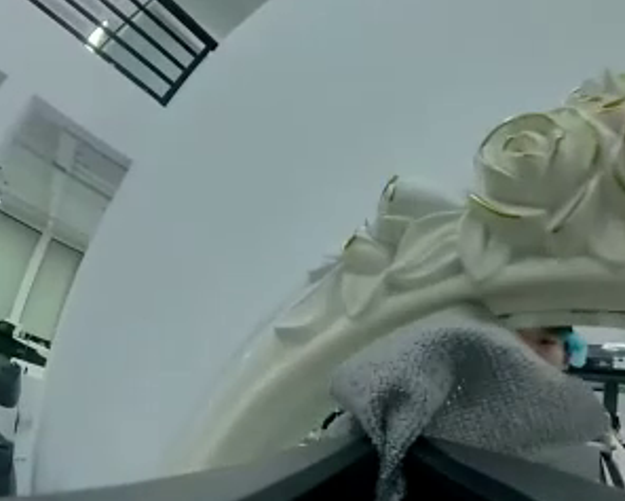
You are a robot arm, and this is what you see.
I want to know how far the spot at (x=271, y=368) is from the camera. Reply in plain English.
The camera is 17.0cm from the spot at (x=271, y=368).
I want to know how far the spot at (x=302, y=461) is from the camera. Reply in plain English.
The camera is 7.9cm from the spot at (x=302, y=461).
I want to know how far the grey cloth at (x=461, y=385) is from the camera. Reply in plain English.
The camera is 8.4cm from the grey cloth at (x=461, y=385).
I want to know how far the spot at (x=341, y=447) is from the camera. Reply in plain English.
The camera is 8.6cm from the spot at (x=341, y=447).
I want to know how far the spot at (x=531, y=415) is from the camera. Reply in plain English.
The camera is 7.2cm from the spot at (x=531, y=415).
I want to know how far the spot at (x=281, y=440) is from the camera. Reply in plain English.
The camera is 17.3cm from the spot at (x=281, y=440).
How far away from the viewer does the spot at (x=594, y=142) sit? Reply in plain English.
Around 7.9cm.
